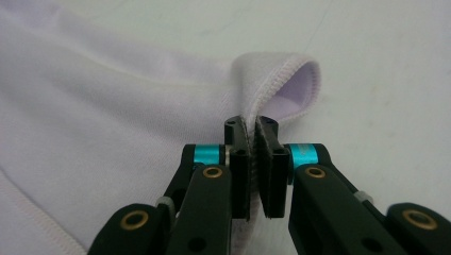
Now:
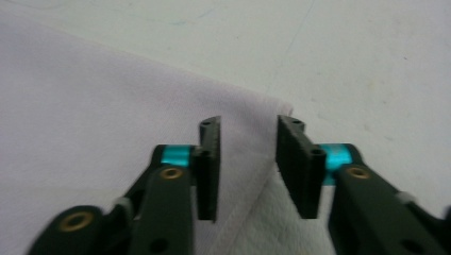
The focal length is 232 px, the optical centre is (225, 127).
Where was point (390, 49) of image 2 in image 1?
[393, 58]
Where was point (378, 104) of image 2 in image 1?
[381, 106]
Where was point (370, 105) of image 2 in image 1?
[375, 106]
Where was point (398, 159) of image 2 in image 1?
[399, 153]
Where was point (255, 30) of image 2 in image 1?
[271, 41]
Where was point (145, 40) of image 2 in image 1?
[173, 48]
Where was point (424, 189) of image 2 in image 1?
[423, 178]
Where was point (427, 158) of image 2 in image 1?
[425, 152]
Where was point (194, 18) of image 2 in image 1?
[216, 30]
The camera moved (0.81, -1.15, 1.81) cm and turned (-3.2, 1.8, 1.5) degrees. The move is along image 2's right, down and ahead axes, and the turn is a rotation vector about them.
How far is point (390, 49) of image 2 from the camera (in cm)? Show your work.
In image 1: (393, 58)
Lens distortion: small
Without the rotation = (393, 58) rotated by (3.2, -1.8, -1.5) degrees = (383, 41)
Disparity in y = 41 - 49 = -8 px, too small to triangulate
Depth ≈ 15.1 cm
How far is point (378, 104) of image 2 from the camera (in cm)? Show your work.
In image 1: (381, 106)
Lens distortion: small
Without the rotation = (381, 106) rotated by (3.2, -1.8, -1.5) degrees = (371, 89)
Disparity in y = 89 - 104 = -15 px
Pixels from centre = 89 - 127 = -38 px
Depth = (focal length · move down - pixels from centre · move ahead) / disparity = (232 · (-1.15) - (-38) · 1.81) / (-15) = (-266.8 - (-68.78)) / (-15) = -198.02 / (-15) = 13.2 cm
